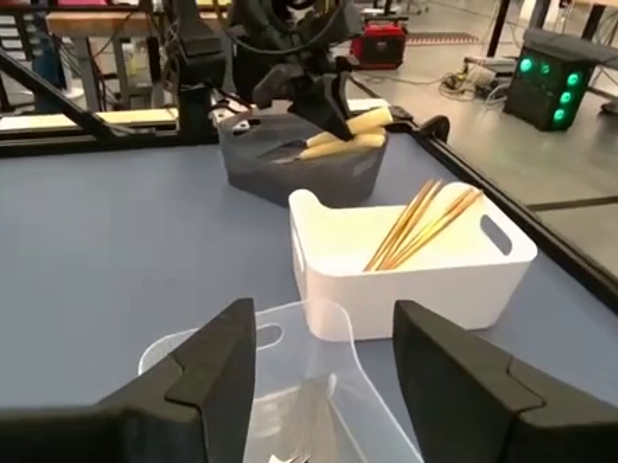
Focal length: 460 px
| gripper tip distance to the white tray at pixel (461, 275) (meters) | 0.279 |
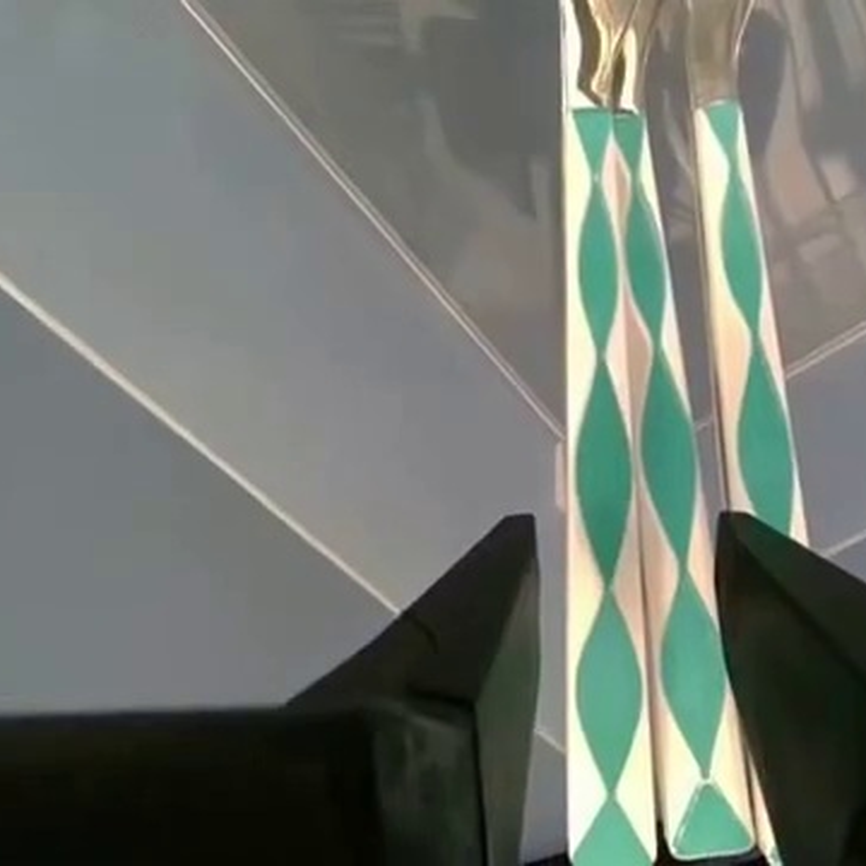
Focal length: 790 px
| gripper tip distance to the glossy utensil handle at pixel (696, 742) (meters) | 0.036 |
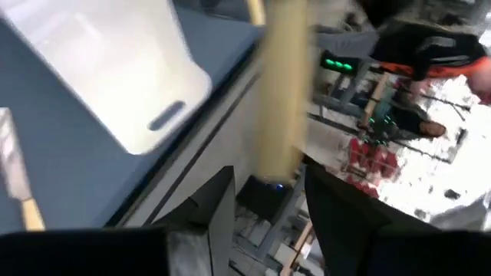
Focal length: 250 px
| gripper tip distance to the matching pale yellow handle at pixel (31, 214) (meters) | 0.324 |
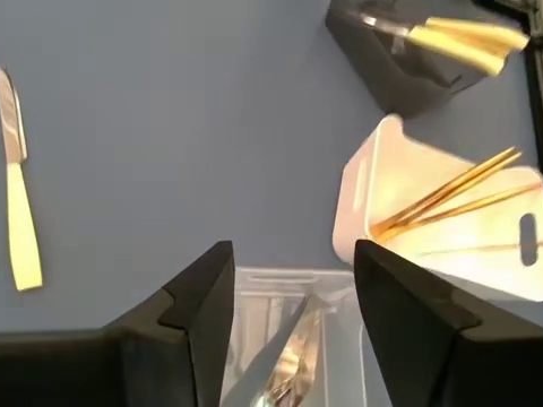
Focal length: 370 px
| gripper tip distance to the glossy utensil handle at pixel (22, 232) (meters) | 0.281 |
